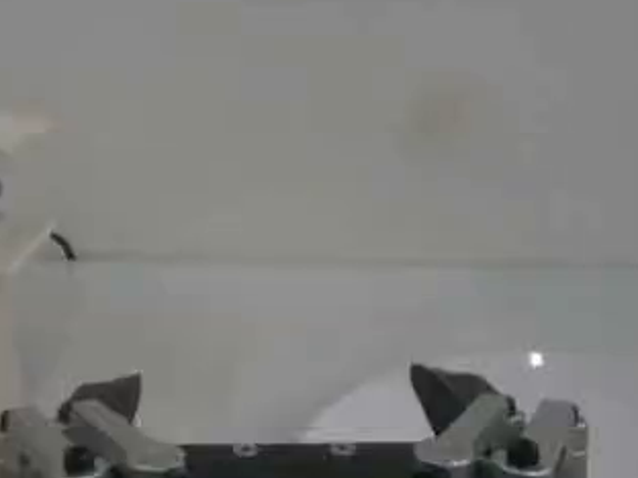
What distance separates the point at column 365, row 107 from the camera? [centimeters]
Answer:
Estimated at 59.9 cm.
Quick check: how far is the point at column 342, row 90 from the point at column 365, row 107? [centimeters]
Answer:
That's roughly 2.5 cm.
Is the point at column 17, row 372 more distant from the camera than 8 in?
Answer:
yes
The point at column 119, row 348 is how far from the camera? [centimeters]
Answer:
Roughly 49.9 cm.
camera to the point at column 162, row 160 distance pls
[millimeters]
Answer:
It's roughly 623 mm from the lens.
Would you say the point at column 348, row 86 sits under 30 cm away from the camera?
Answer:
no
